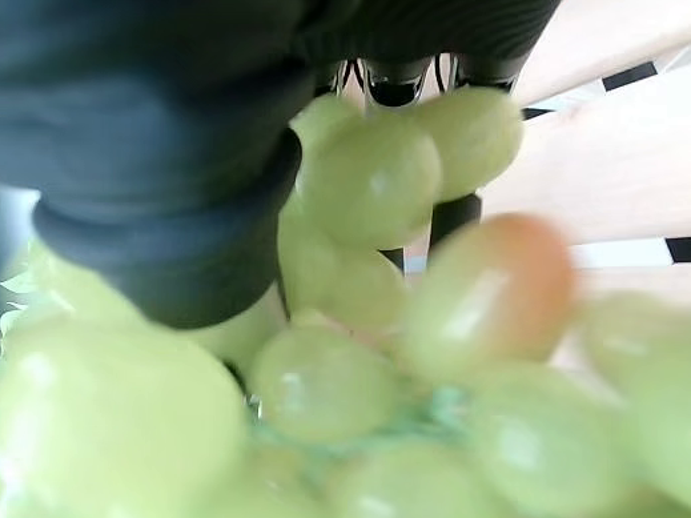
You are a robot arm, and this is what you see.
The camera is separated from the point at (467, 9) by 7 cm.
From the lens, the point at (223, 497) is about 7 cm away.
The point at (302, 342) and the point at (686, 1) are 19 cm apart.
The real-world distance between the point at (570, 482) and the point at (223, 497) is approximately 5 cm.
